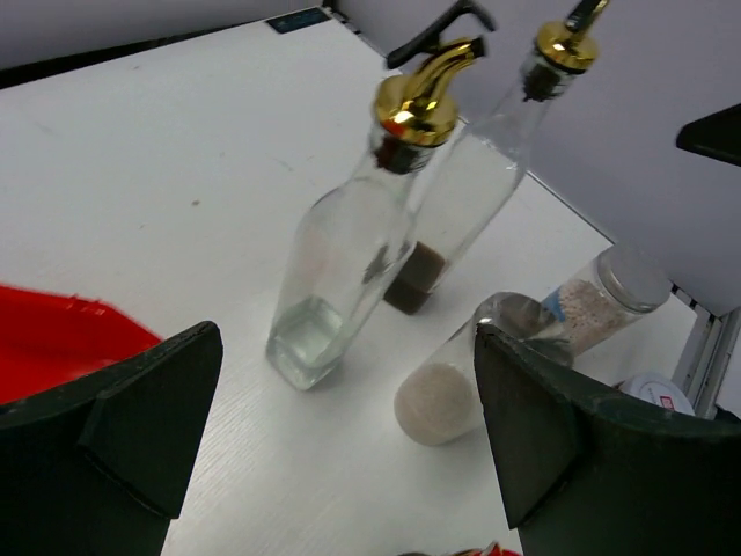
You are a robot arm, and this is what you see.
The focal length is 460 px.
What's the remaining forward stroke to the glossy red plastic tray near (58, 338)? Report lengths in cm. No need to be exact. 8 centimetres
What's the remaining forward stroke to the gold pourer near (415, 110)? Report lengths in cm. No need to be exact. 8 centimetres
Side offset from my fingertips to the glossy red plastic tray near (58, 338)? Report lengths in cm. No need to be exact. left 21 centimetres
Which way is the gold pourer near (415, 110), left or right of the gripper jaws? right
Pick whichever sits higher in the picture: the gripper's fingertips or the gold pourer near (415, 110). the gold pourer near (415, 110)
